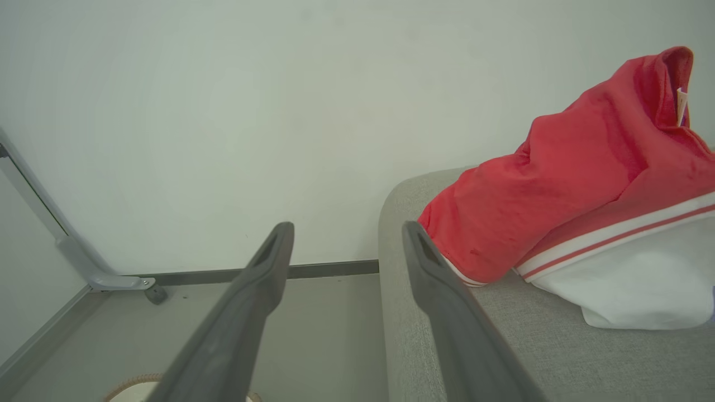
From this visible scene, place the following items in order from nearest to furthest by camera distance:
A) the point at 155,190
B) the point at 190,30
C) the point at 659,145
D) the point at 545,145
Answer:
the point at 659,145
the point at 545,145
the point at 190,30
the point at 155,190

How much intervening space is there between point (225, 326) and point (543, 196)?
238 millimetres

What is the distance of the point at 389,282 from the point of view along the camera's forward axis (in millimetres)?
387

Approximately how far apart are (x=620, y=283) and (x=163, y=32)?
748mm

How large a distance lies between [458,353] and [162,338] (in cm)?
86.6

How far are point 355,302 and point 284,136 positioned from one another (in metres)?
0.444

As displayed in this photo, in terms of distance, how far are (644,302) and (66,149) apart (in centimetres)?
104.0

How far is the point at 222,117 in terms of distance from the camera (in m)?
0.570

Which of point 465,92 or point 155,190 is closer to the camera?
point 465,92

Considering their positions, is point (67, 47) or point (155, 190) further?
point (155, 190)

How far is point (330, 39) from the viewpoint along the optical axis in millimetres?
485

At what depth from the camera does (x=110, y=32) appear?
1.585 ft

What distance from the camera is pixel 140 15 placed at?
469mm

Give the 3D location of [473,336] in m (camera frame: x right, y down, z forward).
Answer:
(0.028, 0.028, 0.066)

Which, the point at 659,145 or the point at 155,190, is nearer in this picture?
the point at 659,145

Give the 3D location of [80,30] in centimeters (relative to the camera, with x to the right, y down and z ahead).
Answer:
(-53.0, -36.4, 48.1)

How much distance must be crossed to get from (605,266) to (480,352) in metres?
0.240

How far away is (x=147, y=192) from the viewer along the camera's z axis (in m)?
0.679

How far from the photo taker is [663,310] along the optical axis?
20.1 cm

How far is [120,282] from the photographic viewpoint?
0.786m

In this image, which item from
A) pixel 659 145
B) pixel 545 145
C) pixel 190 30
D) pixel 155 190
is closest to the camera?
pixel 659 145

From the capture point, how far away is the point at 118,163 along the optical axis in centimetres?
63.6

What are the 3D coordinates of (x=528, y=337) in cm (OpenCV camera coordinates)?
(15.0, 10.2, 24.0)
